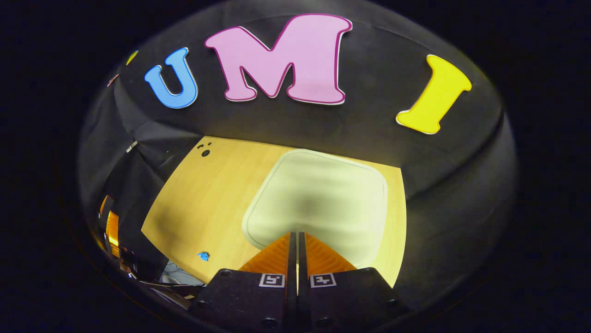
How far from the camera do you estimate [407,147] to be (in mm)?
402

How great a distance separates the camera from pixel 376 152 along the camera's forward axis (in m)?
0.502

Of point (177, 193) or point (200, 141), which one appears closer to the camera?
point (177, 193)

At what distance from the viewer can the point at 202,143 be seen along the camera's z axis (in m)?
0.787

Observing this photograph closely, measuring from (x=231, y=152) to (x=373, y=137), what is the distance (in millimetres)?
637

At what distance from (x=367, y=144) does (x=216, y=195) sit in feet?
2.010

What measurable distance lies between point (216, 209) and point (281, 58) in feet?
1.903

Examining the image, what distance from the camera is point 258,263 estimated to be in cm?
8.5

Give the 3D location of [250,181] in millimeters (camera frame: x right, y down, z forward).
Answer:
(-175, 42, 576)

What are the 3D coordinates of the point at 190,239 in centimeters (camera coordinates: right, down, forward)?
(-38.7, 28.6, 39.9)

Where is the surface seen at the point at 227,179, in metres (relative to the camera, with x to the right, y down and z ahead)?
(-0.285, 0.037, 0.586)

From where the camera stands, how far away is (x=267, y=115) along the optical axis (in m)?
0.468

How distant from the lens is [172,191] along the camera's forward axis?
549mm

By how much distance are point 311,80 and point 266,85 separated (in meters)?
0.126

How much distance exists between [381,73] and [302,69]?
0.605ft

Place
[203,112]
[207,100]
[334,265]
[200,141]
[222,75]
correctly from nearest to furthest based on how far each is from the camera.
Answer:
[334,265] → [222,75] → [207,100] → [203,112] → [200,141]

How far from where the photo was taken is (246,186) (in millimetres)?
560

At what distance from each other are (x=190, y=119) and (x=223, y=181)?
1.321 feet

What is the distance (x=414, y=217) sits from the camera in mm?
546

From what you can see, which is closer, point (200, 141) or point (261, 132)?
point (261, 132)

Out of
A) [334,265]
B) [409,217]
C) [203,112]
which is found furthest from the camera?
[409,217]

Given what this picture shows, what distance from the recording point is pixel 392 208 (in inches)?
17.56

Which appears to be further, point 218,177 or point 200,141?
point 200,141
